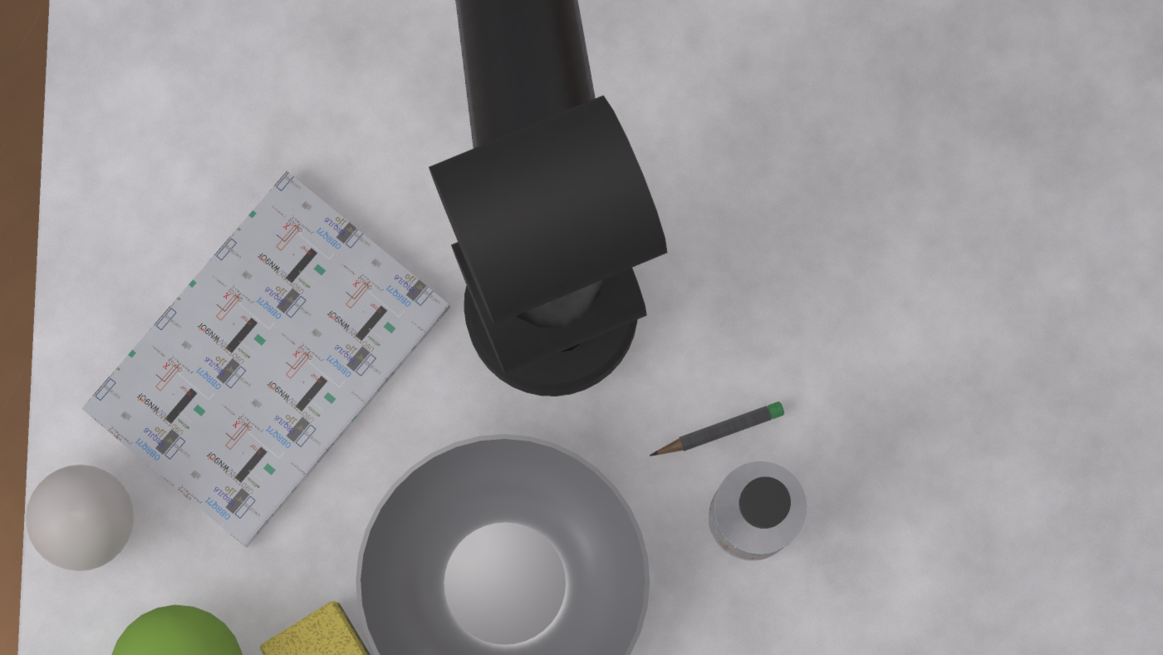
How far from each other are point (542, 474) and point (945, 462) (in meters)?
0.260

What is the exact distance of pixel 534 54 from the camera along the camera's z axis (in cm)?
119.9

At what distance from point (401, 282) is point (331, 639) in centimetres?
23.4

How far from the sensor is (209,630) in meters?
1.448

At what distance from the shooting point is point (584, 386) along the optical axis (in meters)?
1.511

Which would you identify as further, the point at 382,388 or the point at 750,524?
the point at 382,388

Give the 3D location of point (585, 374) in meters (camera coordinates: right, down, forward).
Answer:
(0.002, 0.030, 1.498)

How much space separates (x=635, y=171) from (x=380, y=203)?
0.454m

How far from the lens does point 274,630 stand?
1509 mm

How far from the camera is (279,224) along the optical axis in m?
1.536

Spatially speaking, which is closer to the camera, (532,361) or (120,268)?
(532,361)

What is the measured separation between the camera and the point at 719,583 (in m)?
1.512

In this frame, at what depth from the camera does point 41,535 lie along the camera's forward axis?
1460 millimetres

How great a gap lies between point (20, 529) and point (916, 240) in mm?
1097

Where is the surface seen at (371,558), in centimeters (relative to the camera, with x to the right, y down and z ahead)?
(-13.2, 14.5, 148.2)

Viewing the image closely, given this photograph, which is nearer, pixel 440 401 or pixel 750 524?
pixel 750 524

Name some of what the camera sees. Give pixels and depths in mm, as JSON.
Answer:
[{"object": "bowl", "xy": [502, 556], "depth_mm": 1511}, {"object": "pencil", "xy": [723, 429], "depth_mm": 1518}]

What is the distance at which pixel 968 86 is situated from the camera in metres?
1.561
